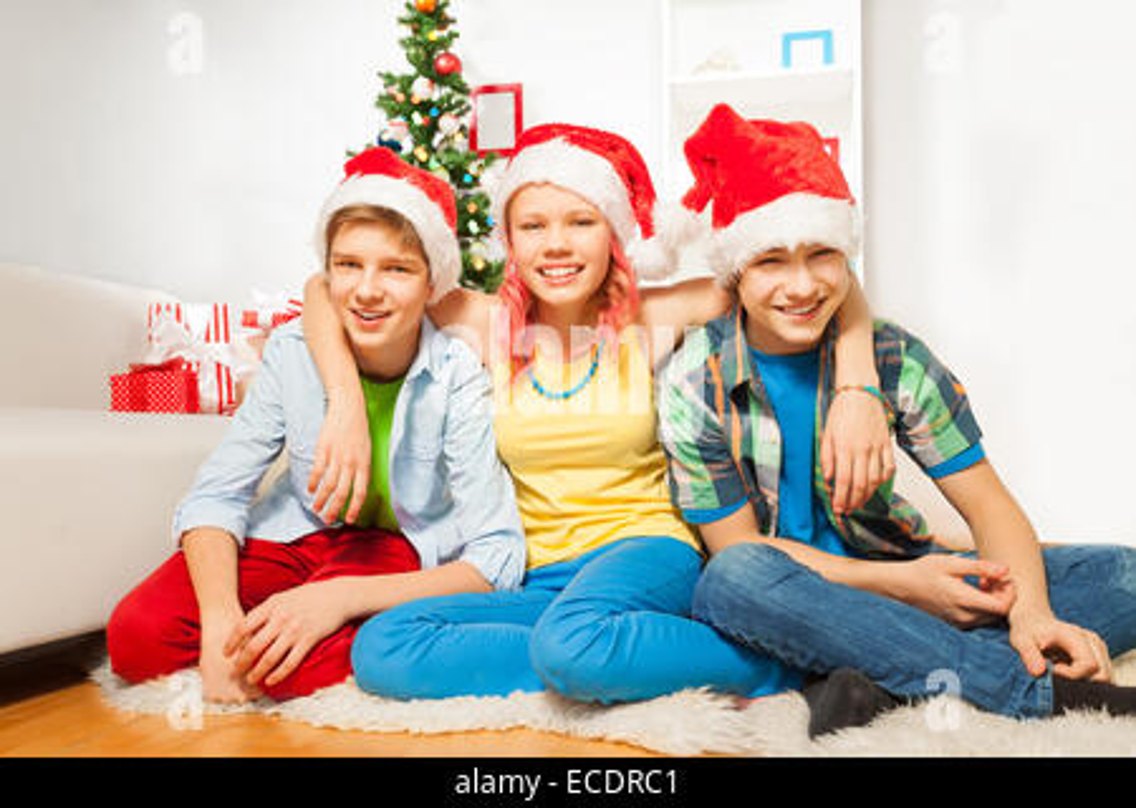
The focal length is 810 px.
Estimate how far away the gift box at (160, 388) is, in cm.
161.6
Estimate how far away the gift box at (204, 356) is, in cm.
187.0
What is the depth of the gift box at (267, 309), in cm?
196.1
